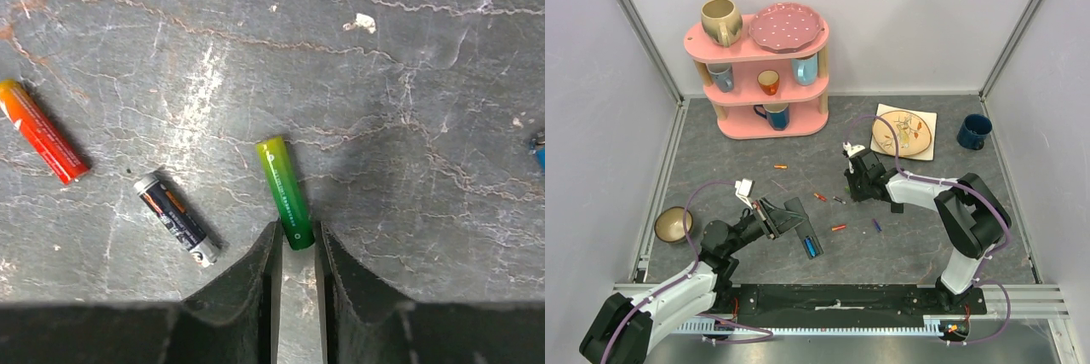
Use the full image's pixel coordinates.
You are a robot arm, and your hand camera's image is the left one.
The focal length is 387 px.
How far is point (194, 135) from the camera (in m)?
0.147
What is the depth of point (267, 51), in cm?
13.6
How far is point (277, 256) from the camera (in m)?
0.119
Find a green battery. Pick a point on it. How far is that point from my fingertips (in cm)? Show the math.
Where the fingertips would meet: pixel (297, 232), depth ≈ 14.9 cm
Green battery: pixel (286, 194), depth ≈ 14.3 cm
Ahead = object depth − fingertip depth = 14.3 − 14.9 = -0.6 cm
Right of the fingertips ≈ -0.4 cm
Down from the fingertips ≈ -1.4 cm
Distance = √(ahead² + right² + down²) = √((-0.6)² + (-0.4)² + (-1.4)²) = 1.6 cm
